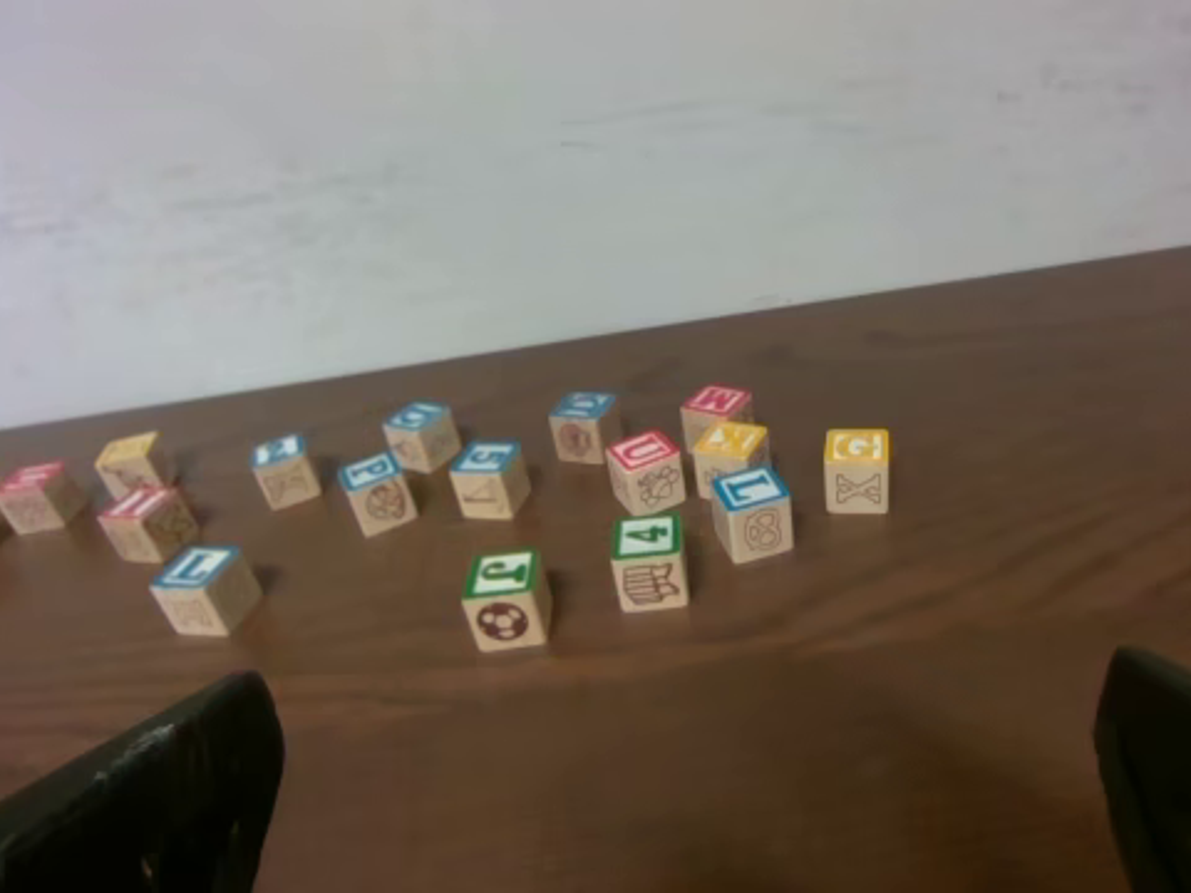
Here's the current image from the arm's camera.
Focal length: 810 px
<question>Does the block at (202,586) come after or before the image centre in a right-to-left scan?</question>
<answer>after</answer>
<question>Would pulling the block at (202,586) toward the yellow-faced cube at (859,445) mean dragging it to the right in the image?</question>
<answer>yes</answer>
